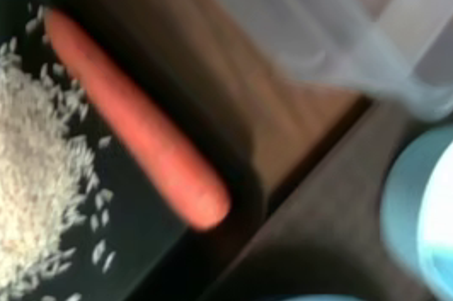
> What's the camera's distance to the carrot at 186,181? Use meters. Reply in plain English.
The carrot at 186,181 sits 0.280m from the camera.
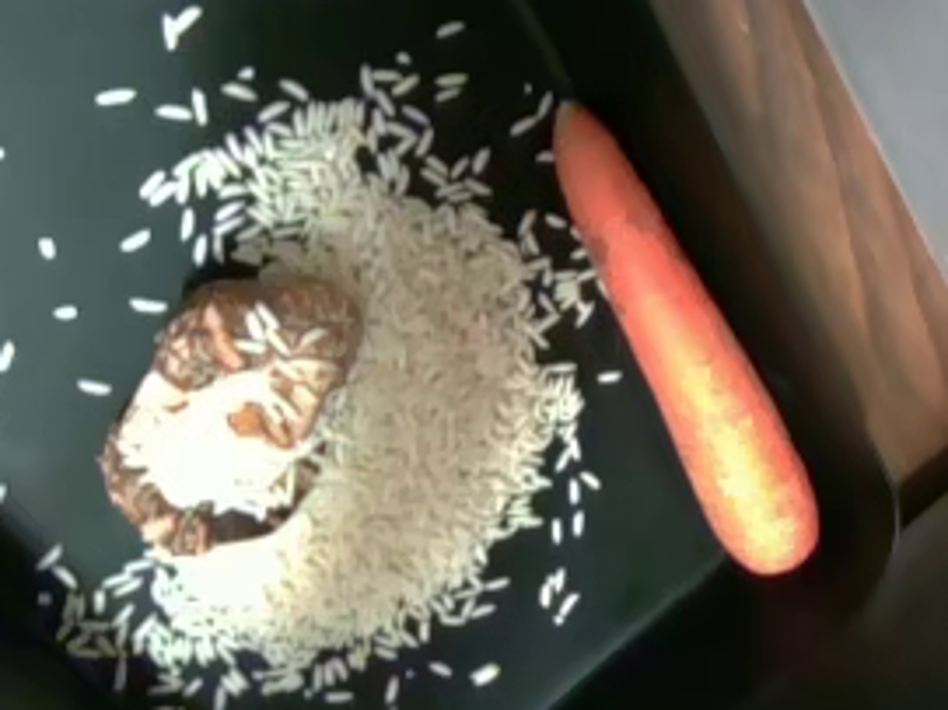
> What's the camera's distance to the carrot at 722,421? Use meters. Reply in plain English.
The carrot at 722,421 sits 0.287m from the camera.
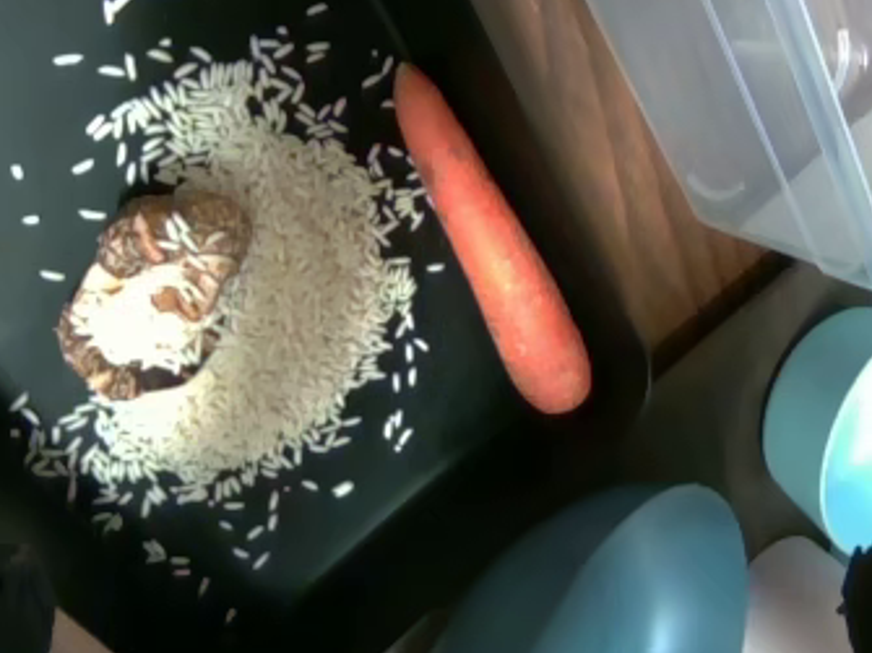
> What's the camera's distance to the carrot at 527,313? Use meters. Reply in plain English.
The carrot at 527,313 sits 0.289m from the camera.
